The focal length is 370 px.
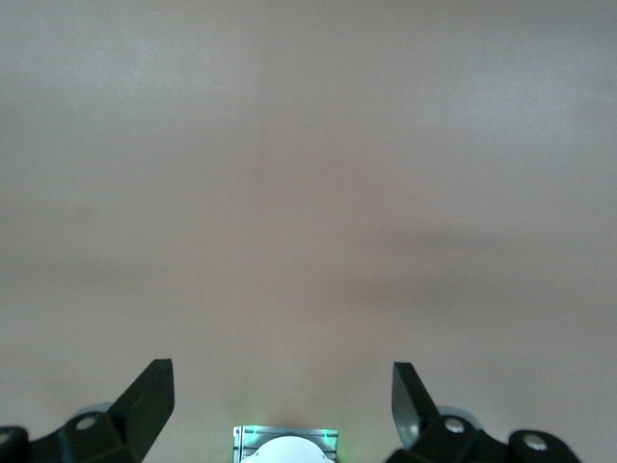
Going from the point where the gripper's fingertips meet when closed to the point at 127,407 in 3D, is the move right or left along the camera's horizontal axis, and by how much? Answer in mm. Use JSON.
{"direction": "left", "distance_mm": 46}

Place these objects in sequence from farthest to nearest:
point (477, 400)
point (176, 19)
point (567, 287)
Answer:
point (477, 400)
point (567, 287)
point (176, 19)

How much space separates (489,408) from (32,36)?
96.6 cm

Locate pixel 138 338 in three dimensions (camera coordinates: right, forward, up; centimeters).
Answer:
(-29.8, 64.1, -18.2)

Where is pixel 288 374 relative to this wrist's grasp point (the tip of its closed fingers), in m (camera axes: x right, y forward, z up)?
(-0.029, 0.507, -0.195)

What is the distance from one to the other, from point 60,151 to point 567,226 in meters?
0.811

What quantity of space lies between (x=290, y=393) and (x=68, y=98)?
598mm

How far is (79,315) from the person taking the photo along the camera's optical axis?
0.626 metres

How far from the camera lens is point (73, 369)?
0.653 meters

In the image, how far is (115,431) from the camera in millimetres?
108

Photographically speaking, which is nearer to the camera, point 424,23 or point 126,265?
point 424,23

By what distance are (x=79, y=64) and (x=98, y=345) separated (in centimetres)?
45.3

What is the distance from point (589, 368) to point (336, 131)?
64.2 cm

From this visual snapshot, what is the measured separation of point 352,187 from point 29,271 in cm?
54.0

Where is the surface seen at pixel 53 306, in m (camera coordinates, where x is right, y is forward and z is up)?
(-0.432, 0.619, -0.123)

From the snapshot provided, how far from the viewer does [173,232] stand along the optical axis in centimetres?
59.4

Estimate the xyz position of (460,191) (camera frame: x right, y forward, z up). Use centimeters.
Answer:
(23.8, 59.2, 6.6)

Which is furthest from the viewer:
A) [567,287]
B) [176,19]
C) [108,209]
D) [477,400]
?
[477,400]

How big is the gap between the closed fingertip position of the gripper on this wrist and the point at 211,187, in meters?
0.456

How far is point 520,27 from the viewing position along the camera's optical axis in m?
0.531

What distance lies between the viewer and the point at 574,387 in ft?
2.295

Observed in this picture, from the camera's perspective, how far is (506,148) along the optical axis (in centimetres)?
57.6

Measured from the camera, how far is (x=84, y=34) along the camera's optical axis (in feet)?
1.687

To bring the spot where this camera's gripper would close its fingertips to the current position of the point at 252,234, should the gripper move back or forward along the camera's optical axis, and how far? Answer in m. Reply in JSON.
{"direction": "forward", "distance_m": 0.435}

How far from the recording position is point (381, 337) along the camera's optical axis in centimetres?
65.7

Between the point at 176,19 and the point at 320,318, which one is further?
the point at 320,318

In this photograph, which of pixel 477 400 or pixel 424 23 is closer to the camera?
pixel 424 23
